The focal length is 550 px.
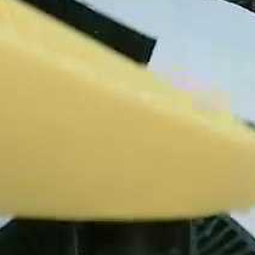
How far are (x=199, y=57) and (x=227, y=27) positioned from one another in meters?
0.072

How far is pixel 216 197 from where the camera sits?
9.9 cm

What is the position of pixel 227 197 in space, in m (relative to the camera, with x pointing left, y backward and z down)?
(-0.018, -0.100, 0.013)

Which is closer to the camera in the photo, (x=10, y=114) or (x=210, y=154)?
(x=10, y=114)

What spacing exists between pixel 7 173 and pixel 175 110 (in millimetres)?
28

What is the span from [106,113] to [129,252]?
0.052 metres

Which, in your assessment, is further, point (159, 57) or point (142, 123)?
point (159, 57)

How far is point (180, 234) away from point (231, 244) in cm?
1.6

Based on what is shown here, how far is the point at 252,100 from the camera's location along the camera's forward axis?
1.307ft

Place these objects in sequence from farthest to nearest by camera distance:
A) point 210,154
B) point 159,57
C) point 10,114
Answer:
point 159,57 → point 210,154 → point 10,114

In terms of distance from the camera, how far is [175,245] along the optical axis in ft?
0.403

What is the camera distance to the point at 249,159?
10.0 centimetres

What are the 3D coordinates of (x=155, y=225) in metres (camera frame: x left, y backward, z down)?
(-0.006, -0.120, 0.021)

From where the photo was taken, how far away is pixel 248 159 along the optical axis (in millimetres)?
100

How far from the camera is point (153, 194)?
90 millimetres

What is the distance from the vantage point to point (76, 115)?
7.5 centimetres

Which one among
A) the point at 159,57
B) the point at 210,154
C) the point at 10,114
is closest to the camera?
the point at 10,114

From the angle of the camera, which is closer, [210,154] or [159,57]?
[210,154]

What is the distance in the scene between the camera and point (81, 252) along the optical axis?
12.6 centimetres

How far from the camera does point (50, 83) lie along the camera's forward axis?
0.071 m

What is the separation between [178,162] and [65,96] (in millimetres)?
25

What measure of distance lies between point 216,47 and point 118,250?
0.367 m

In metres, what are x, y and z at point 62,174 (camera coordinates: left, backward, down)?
(0.009, -0.078, 0.007)
